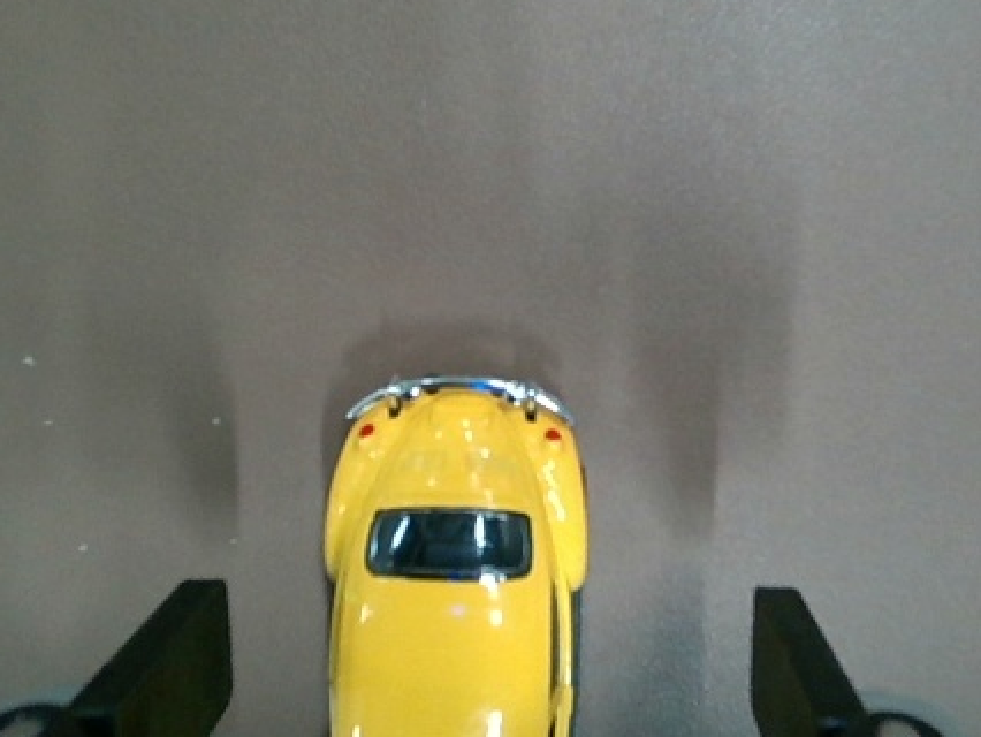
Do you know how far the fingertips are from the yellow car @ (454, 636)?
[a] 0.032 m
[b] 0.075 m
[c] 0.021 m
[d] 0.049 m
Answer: c
